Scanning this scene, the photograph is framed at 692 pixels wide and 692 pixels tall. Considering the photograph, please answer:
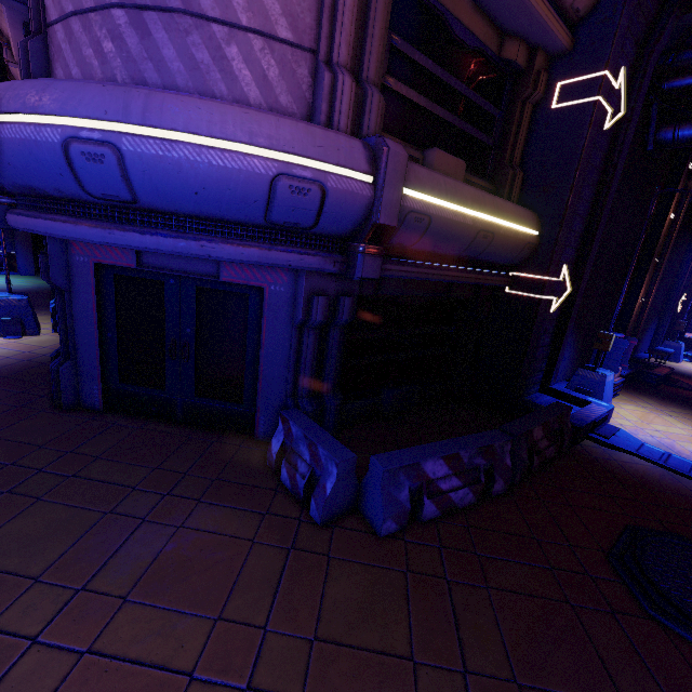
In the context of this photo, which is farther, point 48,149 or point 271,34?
point 271,34

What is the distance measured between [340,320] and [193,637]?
13.4 feet

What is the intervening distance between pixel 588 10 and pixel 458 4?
295cm

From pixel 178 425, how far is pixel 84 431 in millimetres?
1360

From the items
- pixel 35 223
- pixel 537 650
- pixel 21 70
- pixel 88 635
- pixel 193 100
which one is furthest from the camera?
pixel 21 70

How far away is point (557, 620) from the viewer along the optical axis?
3.54m

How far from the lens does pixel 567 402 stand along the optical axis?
9250mm

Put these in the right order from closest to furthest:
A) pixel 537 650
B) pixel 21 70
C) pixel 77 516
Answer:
pixel 537 650 < pixel 77 516 < pixel 21 70

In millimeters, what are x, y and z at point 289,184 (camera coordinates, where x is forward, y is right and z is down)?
(3859, -633, -1803)

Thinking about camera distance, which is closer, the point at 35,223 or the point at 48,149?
the point at 48,149

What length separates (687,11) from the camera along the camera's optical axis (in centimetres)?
739

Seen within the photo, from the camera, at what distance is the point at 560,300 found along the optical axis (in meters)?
8.27

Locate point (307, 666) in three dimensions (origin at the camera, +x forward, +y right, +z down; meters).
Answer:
(2.87, -0.32, 2.65)

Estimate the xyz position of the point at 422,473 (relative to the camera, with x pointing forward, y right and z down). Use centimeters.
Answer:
(453, 100, 166)

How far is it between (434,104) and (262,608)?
7.73m

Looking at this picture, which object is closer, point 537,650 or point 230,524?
point 537,650

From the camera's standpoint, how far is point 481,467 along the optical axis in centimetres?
510

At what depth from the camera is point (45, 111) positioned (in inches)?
140

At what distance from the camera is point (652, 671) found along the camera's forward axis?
3180 millimetres

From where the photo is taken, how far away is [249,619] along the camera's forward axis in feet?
10.4

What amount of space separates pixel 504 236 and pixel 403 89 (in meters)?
3.12

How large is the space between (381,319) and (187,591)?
5.20 meters

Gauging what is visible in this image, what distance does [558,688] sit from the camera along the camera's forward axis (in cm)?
296
